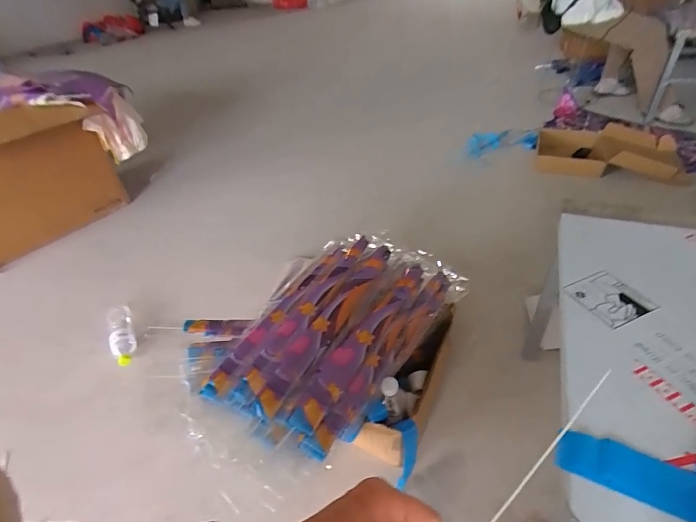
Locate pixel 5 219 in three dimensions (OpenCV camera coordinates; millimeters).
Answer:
(-1221, -148, 1392)

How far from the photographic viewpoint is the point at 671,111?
1965 mm

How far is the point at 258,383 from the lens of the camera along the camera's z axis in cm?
67.8

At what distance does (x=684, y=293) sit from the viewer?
1.887 ft

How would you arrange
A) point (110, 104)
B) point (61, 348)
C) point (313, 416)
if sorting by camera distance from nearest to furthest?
point (313, 416) → point (61, 348) → point (110, 104)

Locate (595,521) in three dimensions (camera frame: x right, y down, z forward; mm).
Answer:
(232, 245, 367)

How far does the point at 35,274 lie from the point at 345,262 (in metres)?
1.365

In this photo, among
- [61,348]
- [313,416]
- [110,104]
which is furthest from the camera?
[110,104]

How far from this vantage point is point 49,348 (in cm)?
117.8

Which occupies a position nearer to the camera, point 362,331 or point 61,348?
point 362,331

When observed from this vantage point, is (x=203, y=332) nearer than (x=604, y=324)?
No

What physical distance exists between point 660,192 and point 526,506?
138.4cm

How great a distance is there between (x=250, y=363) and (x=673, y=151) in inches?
80.25

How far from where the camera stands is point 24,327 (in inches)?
50.33

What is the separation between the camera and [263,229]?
72.53 inches

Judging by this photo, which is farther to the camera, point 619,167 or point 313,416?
point 619,167

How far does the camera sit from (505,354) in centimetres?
109.2

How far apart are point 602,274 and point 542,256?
603 millimetres

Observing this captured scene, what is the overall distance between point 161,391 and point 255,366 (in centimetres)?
17.9

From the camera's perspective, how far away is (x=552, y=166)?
1.793 m

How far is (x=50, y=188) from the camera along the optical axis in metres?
1.484

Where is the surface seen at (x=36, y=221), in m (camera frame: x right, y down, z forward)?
(-1.172, -0.148, 1.468)

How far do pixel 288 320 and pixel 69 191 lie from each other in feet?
4.213
